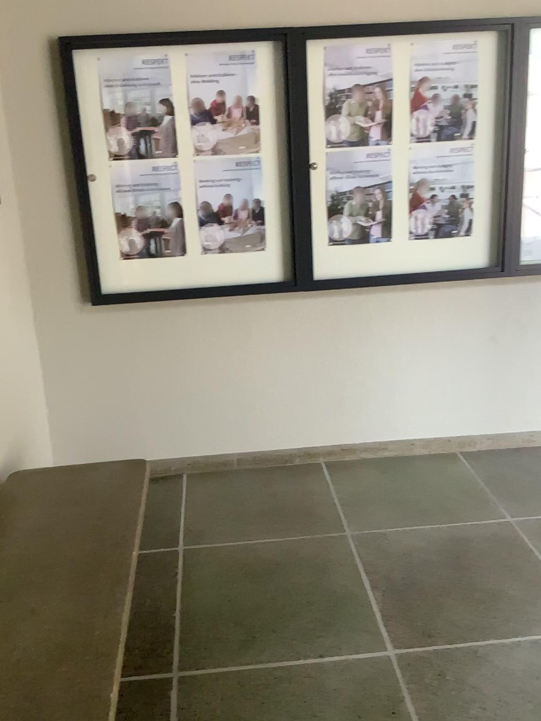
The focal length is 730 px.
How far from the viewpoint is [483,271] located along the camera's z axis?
3444 mm

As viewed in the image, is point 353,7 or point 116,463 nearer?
point 116,463

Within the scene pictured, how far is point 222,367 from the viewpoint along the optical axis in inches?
137

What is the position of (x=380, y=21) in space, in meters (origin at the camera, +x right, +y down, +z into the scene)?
(0.47, -1.44, 3.04)

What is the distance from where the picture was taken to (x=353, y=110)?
3.15 m

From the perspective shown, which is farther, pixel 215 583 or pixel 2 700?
pixel 215 583

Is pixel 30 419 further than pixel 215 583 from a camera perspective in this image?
Yes

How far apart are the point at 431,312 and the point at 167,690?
2059 millimetres

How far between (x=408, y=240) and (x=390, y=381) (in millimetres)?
692

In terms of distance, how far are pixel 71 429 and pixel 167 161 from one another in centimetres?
134

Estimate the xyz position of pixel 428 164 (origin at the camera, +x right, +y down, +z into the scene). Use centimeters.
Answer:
(71, -88, 326)

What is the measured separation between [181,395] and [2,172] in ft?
4.17

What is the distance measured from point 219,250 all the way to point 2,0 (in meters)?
1.35

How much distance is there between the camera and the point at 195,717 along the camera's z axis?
6.97ft

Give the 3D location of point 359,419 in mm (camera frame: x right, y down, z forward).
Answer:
(441, 288, 3627)

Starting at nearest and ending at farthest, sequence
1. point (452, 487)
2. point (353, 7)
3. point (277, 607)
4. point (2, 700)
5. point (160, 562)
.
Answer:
point (2, 700) → point (277, 607) → point (160, 562) → point (353, 7) → point (452, 487)

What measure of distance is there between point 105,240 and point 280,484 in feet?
4.50

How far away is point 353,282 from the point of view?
340cm

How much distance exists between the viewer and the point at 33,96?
302 cm

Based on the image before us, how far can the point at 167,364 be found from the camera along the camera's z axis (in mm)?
3447

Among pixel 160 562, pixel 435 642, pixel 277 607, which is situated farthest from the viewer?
pixel 160 562

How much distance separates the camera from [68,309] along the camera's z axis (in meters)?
3.31

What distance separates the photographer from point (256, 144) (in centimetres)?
316
